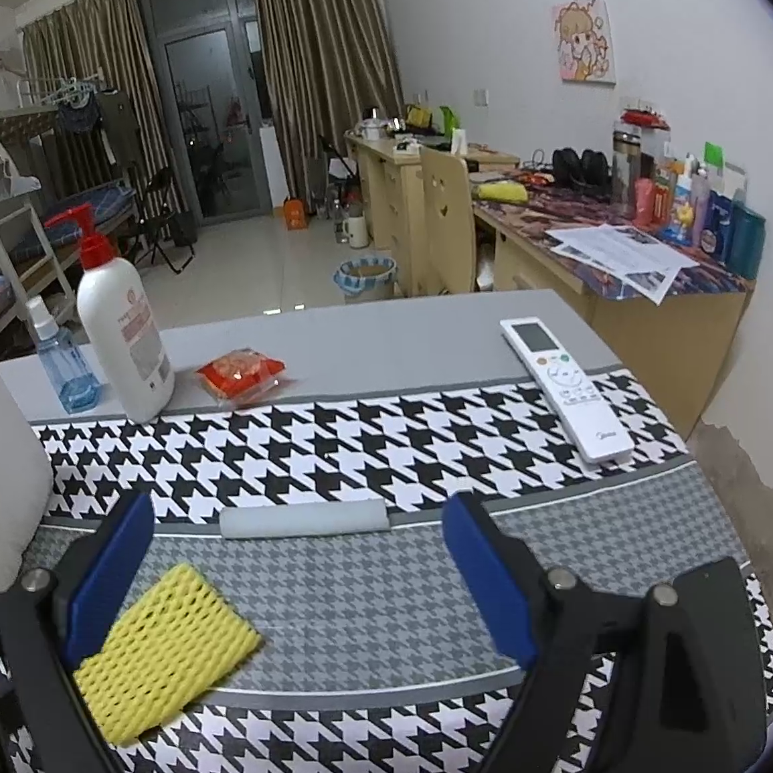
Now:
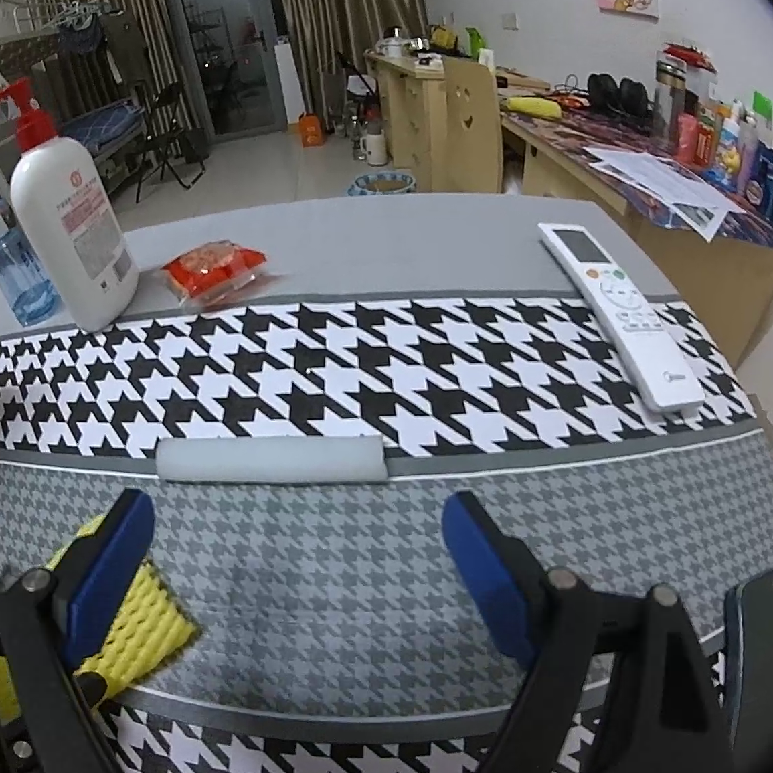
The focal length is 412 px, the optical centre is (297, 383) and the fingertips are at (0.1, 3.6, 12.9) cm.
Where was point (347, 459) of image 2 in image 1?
[360, 516]
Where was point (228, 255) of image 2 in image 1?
[256, 364]
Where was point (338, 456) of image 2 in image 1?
[354, 514]
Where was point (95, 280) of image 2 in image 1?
[145, 381]
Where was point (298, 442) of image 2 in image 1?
[324, 506]
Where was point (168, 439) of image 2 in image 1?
[223, 509]
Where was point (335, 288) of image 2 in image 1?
[341, 389]
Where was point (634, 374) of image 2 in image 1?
[573, 437]
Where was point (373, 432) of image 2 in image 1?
[377, 496]
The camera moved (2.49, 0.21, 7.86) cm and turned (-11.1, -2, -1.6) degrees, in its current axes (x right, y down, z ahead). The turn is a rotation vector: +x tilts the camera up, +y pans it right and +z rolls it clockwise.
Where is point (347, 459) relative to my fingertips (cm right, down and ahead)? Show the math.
In image 1: (360, 516)
Lens distortion: too large to triangulate
Depth ~ 17.6 cm
Right of the camera = (x - centre x) * depth / focal length = (347 - 297) * 17.6 / 412 = 2.1 cm
Down from the camera = (y - centre y) * depth / focal length = (459 - 383) * 17.6 / 412 = 3.2 cm
From the fingertips = (right, down, depth) - fingertips = (2.1, 3.2, 17.6) - (0.1, 3.6, 12.9) = (2.0, -0.4, 4.7) cm
Is that point where the fingertips would close? no
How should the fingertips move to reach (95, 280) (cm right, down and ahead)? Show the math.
In image 1: (145, 381)
Lens distortion: too large to triangulate
Depth ~ 26.4 cm
Right of the camera ~ -14.5 cm
Down from the camera ~ -7.4 cm
From the fingertips = (right, down, depth) - fingertips = (-14.5, -7.4, 26.4) - (0.1, 3.6, 12.9) = (-14.6, -11.0, 13.5) cm
Is that point where the fingertips would close? no
